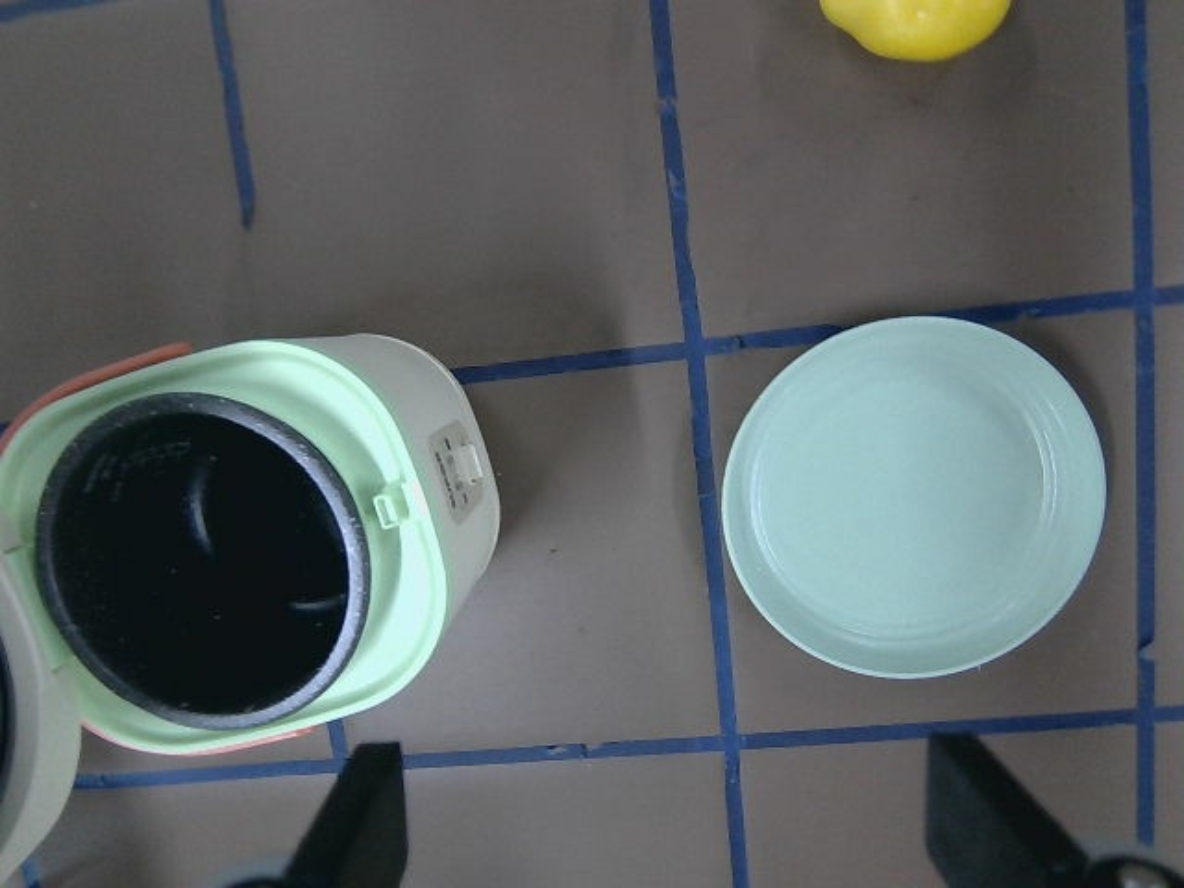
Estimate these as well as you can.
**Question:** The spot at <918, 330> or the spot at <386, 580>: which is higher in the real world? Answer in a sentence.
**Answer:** The spot at <386, 580> is higher.

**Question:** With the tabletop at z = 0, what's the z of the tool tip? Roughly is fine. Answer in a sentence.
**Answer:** I'd estimate 34 centimetres.

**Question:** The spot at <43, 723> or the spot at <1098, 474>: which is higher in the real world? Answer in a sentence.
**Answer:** It's the spot at <43, 723>.

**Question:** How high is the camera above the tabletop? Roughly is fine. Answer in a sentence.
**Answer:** The camera is at 49 centimetres.

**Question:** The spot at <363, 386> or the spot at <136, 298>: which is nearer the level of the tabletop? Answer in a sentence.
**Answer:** The spot at <136, 298> is lower.

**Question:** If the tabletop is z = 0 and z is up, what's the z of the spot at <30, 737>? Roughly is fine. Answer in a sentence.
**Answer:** It's 20 centimetres up.

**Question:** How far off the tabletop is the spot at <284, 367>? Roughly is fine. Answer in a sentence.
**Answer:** It's 16 centimetres up.

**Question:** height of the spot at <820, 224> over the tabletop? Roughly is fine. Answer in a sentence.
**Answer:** Its height is 0 centimetres.

